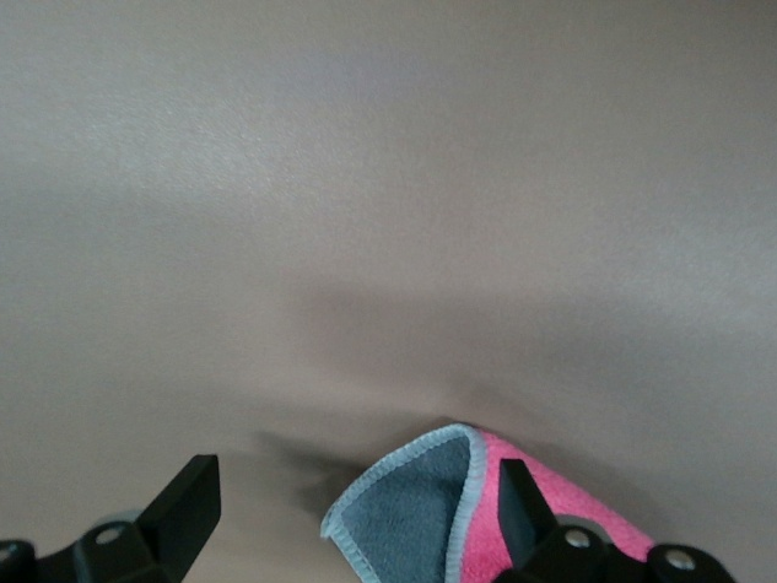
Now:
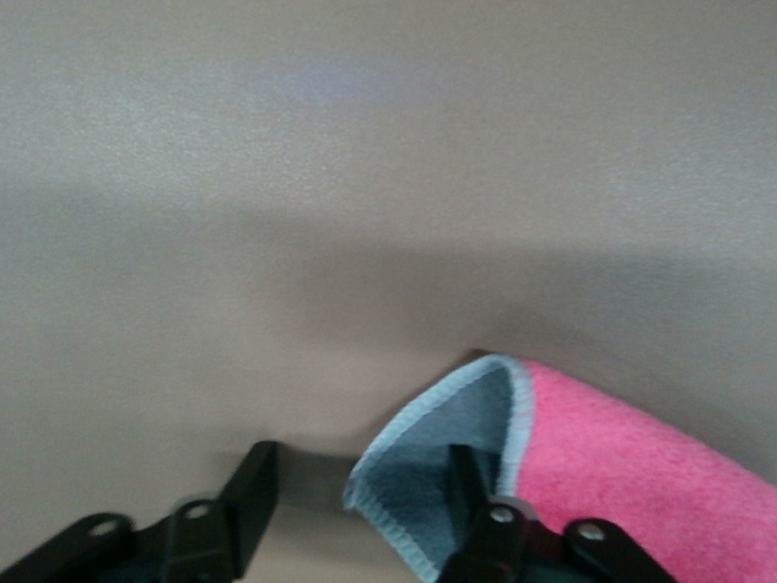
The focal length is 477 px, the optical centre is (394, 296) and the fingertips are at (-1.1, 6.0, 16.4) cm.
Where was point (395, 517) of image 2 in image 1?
[363, 550]
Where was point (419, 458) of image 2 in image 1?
[388, 503]
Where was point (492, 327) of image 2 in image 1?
[463, 394]
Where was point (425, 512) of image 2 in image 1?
[388, 550]
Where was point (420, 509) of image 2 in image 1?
[384, 547]
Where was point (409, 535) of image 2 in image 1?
[372, 568]
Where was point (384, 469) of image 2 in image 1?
[358, 508]
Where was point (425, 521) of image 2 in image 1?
[387, 557]
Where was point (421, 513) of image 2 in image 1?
[385, 550]
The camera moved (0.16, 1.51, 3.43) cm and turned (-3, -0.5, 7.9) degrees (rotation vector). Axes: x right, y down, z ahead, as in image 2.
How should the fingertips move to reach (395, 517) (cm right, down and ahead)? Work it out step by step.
Same point in image 1: (363, 550)
Lens distortion: small
Corrected for the turn = (363, 550) rotated by (3, 0.5, -7.9) degrees = (401, 520)
Parallax in x = 401 − 395 = 6 px, too small to triangulate
Depth ≈ 14.5 cm
Right of the camera = (x − centre x) × depth ÷ focal length = (395 − 394) × 14.5 ÷ 477 = 0.0 cm
Down from the camera = (y − centre y) × depth ÷ focal length = (517 − 296) × 14.5 ÷ 477 = 6.7 cm
Offset = (right, down, depth) − fingertips = (0.0, 6.7, 14.5) − (-1.1, 6.0, 16.4) = (1.1, 0.7, -1.9) cm
Is that point where the fingertips would close? yes
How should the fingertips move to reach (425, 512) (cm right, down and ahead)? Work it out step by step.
Same point in image 1: (388, 550)
Lens distortion: small
Corrected for the turn = (388, 550) rotated by (3, 0.5, -7.9) degrees = (425, 517)
Parallax in y = 517 − 512 = 5 px, too small to triangulate
Depth ≈ 14.7 cm
Right of the camera = (x − centre x) × depth ÷ focal length = (425 − 394) × 14.7 ÷ 477 = 1.0 cm
Down from the camera = (y − centre y) × depth ÷ focal length = (512 − 296) × 14.7 ÷ 477 = 6.7 cm
Offset = (right, down, depth) − fingertips = (1.0, 6.7, 14.7) − (-1.1, 6.0, 16.4) = (2.1, 0.7, -1.7) cm
Is that point where the fingertips would close? maybe
